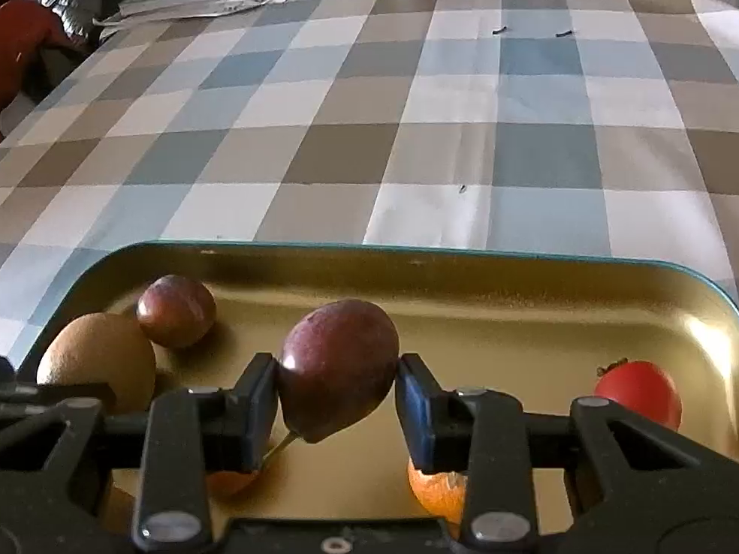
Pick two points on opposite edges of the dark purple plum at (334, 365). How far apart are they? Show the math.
Actual size ≈ 2.9 cm
Opposite edges: (309, 313), (362, 420)
Apparent size = √((362 - 309)² + (420 - 313)²) = 119 px
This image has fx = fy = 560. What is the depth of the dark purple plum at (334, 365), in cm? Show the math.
Depth = focal length · actual size / apparent size = 560 · 2.9 / 119 = 13.6 cm
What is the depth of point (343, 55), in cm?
47.0
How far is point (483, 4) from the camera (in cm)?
50.0
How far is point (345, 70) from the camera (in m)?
0.45
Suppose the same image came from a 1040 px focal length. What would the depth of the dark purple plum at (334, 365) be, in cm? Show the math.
Depth = focal length · actual size / apparent size = 1040 · 2.9 / 119 = 25.3 cm
